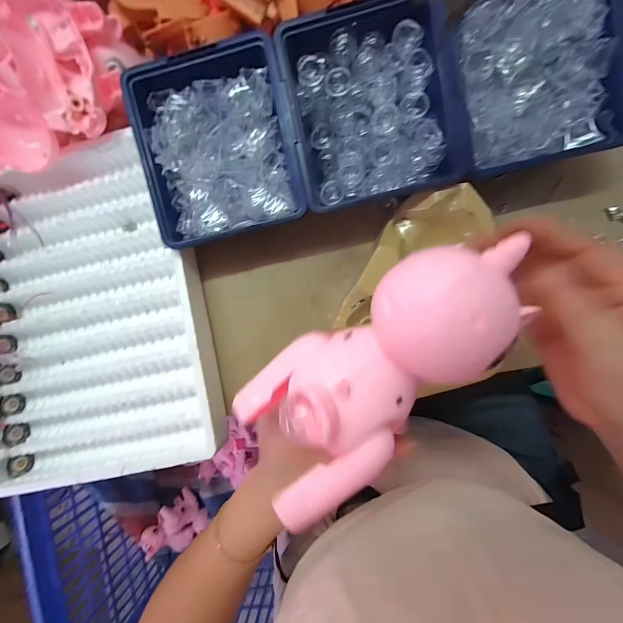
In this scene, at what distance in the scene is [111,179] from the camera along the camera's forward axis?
0.319m

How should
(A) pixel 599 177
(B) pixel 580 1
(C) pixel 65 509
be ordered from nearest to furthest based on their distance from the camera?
(B) pixel 580 1 → (A) pixel 599 177 → (C) pixel 65 509

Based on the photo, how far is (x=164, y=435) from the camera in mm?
329

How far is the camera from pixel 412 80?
0.900 feet

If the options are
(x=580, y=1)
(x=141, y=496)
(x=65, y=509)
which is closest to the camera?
(x=580, y=1)

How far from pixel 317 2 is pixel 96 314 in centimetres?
39.8

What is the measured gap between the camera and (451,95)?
0.862 ft

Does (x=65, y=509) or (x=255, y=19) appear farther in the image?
(x=65, y=509)

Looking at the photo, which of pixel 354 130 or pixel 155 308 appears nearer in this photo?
pixel 354 130

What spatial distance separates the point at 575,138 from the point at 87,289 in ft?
1.673

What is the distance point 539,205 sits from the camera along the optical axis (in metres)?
0.316

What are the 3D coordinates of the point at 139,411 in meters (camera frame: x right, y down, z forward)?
(-0.191, 0.111, 0.334)

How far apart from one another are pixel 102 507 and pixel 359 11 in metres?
1.199

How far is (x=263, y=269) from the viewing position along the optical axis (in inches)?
13.08

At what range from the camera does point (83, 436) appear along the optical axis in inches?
12.52

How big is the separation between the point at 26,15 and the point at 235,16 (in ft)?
0.618

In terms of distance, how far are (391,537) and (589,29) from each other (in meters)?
0.432

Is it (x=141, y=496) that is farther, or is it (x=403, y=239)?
(x=141, y=496)

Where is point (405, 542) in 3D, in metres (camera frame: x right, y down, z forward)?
(0.064, 0.158, 0.205)

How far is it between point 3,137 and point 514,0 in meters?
0.488

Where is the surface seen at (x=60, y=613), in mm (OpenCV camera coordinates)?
(-596, 718, 717)

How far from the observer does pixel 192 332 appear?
0.981 feet

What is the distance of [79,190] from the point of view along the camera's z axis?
329 mm
